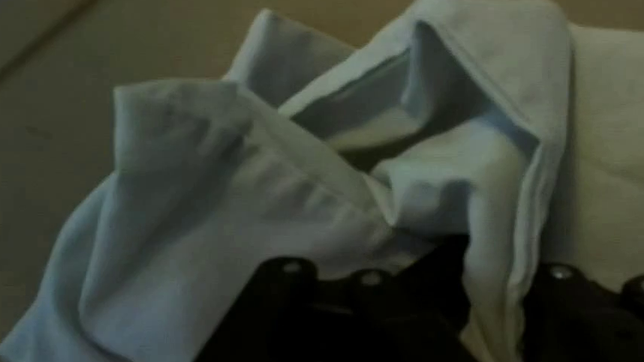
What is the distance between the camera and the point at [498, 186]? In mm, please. 134
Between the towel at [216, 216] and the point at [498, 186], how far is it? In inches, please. 2.9
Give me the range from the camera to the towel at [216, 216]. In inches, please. 6.0
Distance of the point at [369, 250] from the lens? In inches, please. 6.1
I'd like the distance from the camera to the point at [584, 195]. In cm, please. 16.2
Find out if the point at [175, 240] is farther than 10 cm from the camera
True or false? True.
